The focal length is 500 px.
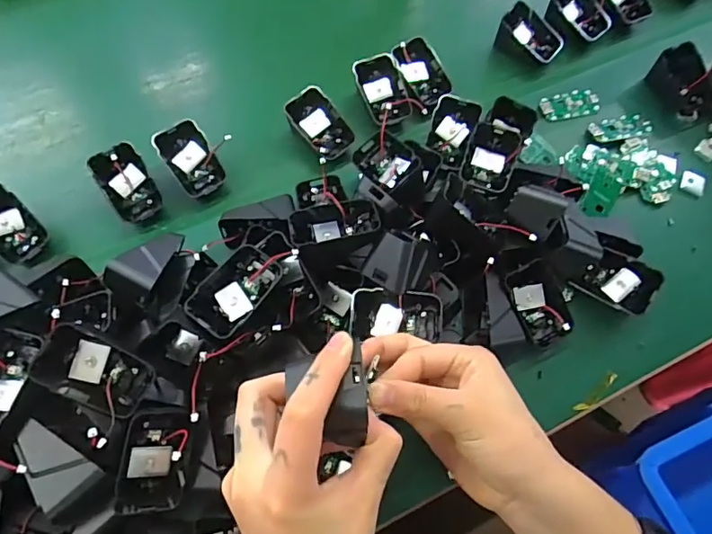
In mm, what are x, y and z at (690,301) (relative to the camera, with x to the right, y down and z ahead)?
(312, 32, 468)

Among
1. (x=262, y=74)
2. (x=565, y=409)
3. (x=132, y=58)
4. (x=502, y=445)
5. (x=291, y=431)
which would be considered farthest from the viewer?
(x=262, y=74)

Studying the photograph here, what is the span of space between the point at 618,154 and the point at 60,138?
56.2cm

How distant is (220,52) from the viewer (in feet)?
2.316

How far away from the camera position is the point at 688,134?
0.530m

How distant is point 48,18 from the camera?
0.599 m

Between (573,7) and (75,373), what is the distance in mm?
622

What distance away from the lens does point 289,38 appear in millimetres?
722

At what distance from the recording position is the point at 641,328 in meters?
0.449

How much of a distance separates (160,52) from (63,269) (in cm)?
39.5

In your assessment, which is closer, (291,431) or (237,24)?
(291,431)

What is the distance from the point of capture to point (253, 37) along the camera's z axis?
0.712 metres

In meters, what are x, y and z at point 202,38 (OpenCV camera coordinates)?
(-0.211, -0.316, 0.694)

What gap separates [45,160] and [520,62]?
521 mm

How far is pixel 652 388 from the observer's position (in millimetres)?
1149

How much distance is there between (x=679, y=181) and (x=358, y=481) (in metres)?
0.448

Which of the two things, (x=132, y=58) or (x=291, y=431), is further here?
(x=132, y=58)

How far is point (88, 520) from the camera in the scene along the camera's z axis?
1.106ft

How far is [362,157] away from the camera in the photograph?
46.0cm

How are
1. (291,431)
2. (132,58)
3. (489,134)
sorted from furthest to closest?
(132,58) → (489,134) → (291,431)

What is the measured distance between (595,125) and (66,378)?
527mm

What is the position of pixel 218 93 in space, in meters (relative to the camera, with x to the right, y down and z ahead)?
(-0.197, -0.247, 0.719)
